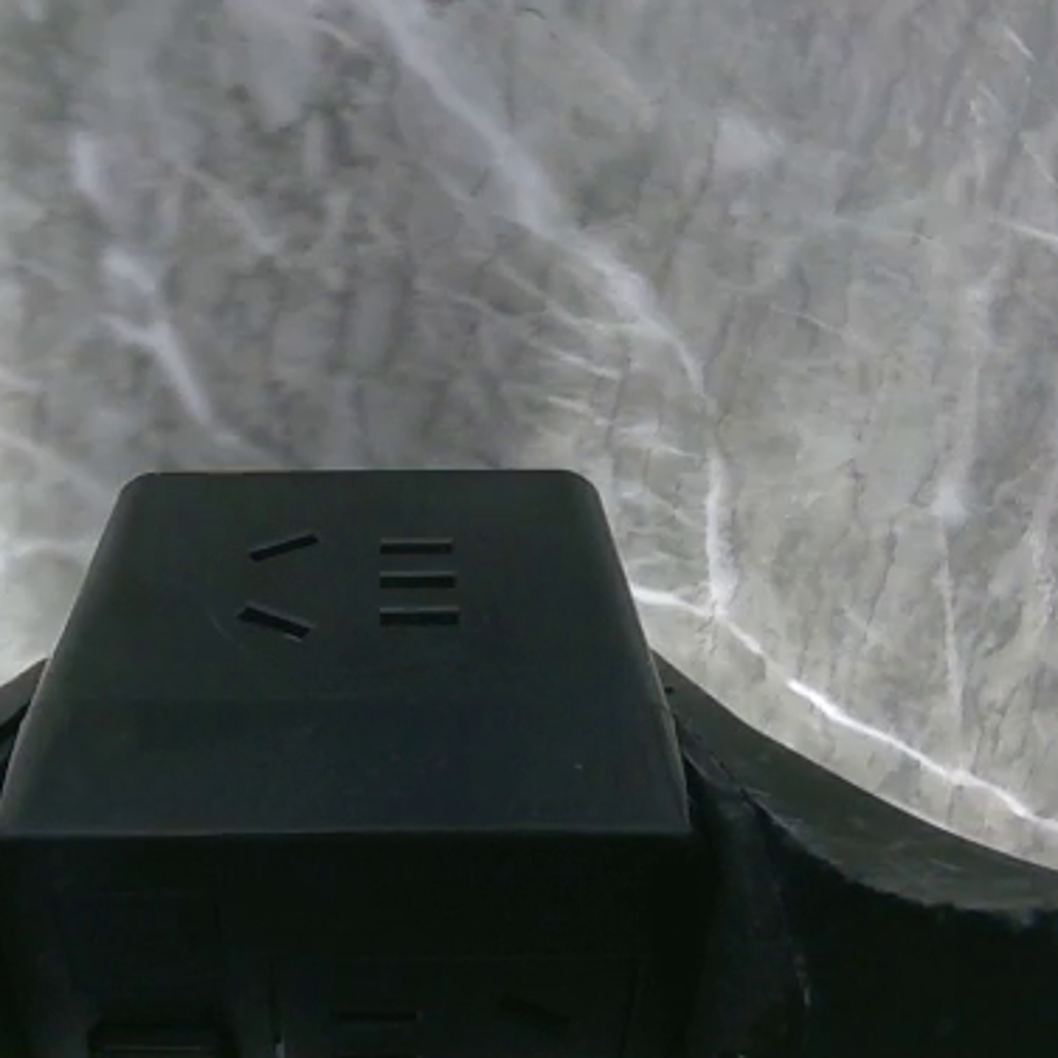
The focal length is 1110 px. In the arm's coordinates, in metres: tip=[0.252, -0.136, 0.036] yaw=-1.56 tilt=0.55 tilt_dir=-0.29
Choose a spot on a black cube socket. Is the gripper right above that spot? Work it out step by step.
Black cube socket: pixel (344, 837)
Going straight down, the gripper lands at: (361, 657)
Offset right in the picture: about -0.009 m
Offset up in the picture: about 0.015 m (measured in the arm's xy plane; from this camera angle, the point appears below the landing spot)
Picture right, in the arm's axes = (cos(yaw), sin(yaw)) = (cos(-1.56), sin(-1.56)) = (0.011, -1.000)
Picture up, in the arm's axes = (-sin(yaw), cos(yaw)) = (1.000, 0.011)
Move = offset right * picture right + offset up * picture up = -0.009 * (0.011, -1.000) + 0.015 * (1.000, 0.011) = (0.015, 0.009) m
New position = tip + move = (0.252, -0.136) + (0.015, 0.009) = (0.267, -0.127) m
Distance to move = sqrt(0.015^2 + 0.009^2) = 0.017 m
Lined up (within 0.02 m)? 0.017 < 0.02, so yes
